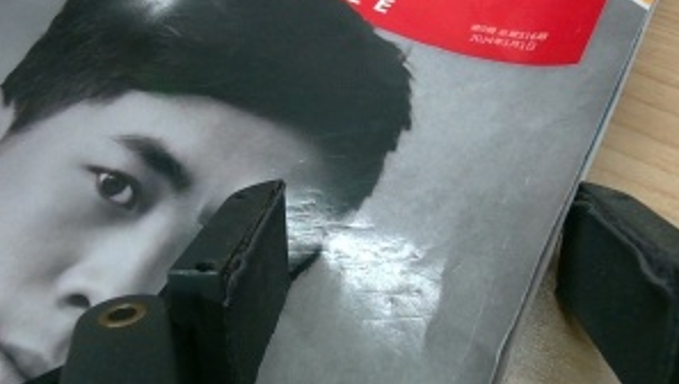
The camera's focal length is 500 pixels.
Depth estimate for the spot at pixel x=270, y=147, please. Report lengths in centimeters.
10.4

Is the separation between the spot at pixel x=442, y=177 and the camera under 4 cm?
No.

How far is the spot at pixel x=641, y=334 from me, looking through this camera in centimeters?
6.6

